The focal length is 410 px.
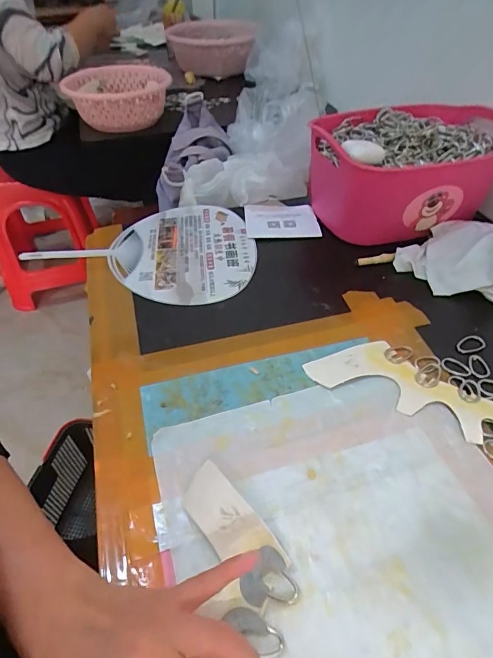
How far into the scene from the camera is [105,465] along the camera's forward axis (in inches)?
13.94

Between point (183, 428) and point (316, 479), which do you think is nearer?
point (316, 479)

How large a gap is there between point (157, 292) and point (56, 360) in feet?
3.580

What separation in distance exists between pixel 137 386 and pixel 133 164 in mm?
810

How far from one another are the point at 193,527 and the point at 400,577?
0.151m

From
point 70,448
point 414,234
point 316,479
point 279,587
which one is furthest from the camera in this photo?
point 70,448

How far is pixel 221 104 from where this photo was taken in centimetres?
101.9

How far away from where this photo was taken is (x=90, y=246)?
23.12 inches

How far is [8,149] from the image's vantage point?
3.921 ft

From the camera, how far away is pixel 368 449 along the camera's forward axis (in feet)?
1.167

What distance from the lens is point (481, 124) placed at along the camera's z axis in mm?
601

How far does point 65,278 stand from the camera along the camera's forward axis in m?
1.529

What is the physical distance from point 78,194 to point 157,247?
35.03 inches

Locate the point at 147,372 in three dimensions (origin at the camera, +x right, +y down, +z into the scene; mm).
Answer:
(-103, 45, 423)

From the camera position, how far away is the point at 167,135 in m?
0.889

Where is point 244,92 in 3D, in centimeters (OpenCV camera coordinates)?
(-0.5, -52.8, 90.8)

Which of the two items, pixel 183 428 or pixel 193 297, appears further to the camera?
pixel 193 297

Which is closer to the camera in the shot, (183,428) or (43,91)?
(183,428)

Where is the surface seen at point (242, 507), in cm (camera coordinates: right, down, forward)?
(-0.3, 13.3, 30.2)

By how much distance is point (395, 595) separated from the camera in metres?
0.277

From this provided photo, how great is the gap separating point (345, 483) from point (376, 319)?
0.207 meters

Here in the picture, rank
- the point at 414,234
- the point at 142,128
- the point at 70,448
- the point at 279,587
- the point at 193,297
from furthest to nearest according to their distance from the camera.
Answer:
the point at 70,448
the point at 142,128
the point at 414,234
the point at 193,297
the point at 279,587

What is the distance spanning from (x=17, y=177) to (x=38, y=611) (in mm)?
1362
